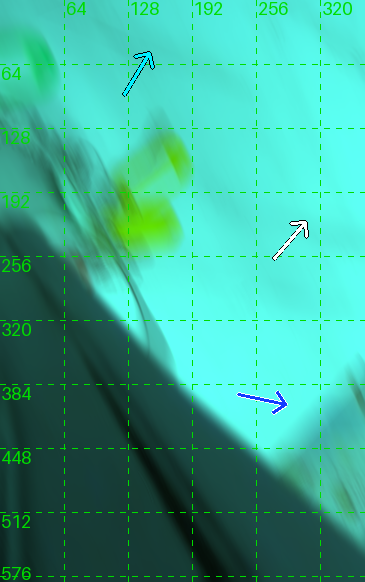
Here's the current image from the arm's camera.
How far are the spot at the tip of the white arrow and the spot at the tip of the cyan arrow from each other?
Around 19.1 centimetres.

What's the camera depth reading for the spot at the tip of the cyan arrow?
Its depth is about 24.4 centimetres.

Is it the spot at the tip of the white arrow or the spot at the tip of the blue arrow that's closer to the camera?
The spot at the tip of the white arrow.

